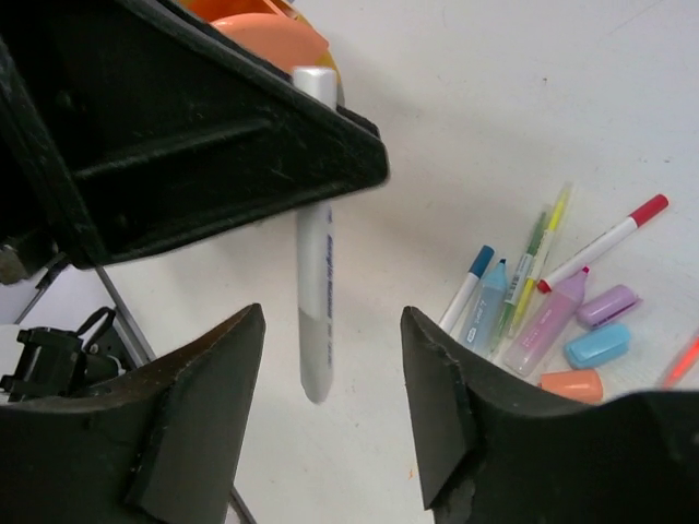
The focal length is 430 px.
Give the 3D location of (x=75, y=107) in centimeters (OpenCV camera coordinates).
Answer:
(-6.5, -3.8, 10.0)

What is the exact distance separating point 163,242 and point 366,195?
1.301 feet

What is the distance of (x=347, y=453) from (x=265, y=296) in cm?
20.6

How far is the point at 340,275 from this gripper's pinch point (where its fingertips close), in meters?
0.321

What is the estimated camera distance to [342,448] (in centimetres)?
39.3

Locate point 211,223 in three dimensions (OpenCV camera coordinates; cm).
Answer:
(-3.8, -1.2, 11.8)

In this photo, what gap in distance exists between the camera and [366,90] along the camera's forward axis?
569mm

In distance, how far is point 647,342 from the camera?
0.317m

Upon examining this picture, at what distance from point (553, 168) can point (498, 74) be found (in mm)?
146

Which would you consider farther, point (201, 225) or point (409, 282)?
point (409, 282)

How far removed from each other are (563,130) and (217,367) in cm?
42.6

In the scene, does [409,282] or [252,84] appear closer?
[252,84]

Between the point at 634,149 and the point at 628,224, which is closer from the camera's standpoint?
the point at 628,224

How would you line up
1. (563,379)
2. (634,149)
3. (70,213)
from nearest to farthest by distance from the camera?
(70,213) < (563,379) < (634,149)

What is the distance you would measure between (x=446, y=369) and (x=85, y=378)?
0.545 meters

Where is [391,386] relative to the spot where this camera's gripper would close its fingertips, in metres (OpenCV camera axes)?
(0.045, 0.093, 0.246)

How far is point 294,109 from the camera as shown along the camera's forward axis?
0.109 metres

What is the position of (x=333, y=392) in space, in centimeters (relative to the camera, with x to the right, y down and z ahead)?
(-1.6, 12.2, 41.9)

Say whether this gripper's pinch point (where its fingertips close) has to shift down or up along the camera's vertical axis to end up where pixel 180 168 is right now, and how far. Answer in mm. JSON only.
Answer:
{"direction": "up", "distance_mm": 43}

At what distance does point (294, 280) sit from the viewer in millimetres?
498

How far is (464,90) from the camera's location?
493 millimetres

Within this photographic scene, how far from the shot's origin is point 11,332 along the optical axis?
0.443 meters

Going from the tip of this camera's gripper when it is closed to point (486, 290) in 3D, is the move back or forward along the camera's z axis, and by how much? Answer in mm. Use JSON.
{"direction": "forward", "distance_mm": 228}

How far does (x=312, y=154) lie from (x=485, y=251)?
0.313 metres

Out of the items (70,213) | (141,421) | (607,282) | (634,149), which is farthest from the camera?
(634,149)

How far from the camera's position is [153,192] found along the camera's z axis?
113mm

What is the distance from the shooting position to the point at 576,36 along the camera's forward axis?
0.451m
